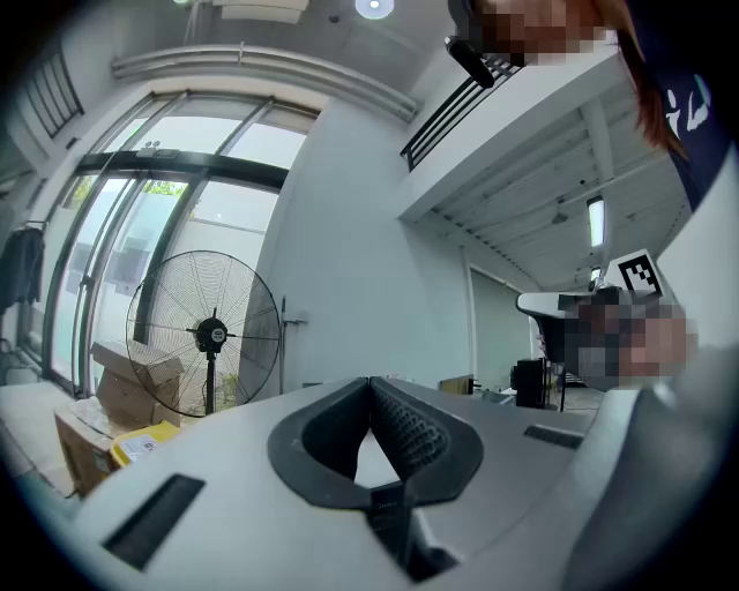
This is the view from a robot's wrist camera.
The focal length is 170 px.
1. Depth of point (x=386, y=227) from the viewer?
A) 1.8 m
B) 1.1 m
A)
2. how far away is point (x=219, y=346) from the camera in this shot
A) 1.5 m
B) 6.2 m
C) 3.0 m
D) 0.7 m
D)
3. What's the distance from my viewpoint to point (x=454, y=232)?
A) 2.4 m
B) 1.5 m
A)
